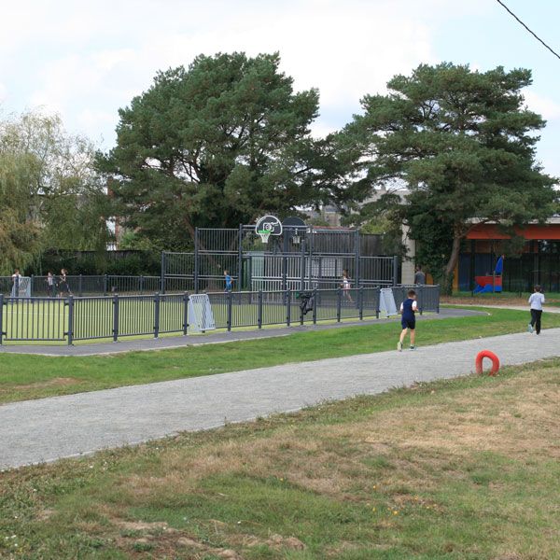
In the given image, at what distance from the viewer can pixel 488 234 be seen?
55688 mm

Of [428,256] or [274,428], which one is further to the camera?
[428,256]

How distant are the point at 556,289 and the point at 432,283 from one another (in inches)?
346

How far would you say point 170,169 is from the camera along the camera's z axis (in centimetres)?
5350

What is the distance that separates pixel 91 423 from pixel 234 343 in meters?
11.5

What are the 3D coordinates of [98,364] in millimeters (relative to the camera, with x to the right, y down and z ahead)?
(-3482, 1620, 17578)

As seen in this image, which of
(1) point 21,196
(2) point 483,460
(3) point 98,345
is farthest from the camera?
(1) point 21,196

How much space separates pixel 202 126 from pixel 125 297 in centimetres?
2889

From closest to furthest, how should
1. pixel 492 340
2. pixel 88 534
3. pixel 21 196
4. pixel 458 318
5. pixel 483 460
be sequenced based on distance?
pixel 88 534
pixel 483 460
pixel 492 340
pixel 458 318
pixel 21 196

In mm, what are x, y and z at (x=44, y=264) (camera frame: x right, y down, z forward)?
(-13588, -888, 52844)

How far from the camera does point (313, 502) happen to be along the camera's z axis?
282 inches

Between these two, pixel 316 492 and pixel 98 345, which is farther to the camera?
pixel 98 345

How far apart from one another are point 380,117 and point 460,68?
468 cm

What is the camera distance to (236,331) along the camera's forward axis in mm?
25250

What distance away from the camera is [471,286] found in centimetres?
5788

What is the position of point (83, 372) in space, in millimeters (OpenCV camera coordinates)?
(-3507, 1658, 16359)

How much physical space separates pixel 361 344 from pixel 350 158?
2736 cm

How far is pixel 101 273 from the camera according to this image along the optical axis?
183 ft

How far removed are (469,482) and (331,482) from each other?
4.22ft

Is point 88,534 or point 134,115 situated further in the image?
point 134,115

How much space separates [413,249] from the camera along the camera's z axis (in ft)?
182

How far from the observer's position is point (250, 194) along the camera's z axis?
170 feet

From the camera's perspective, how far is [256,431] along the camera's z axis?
10.3m
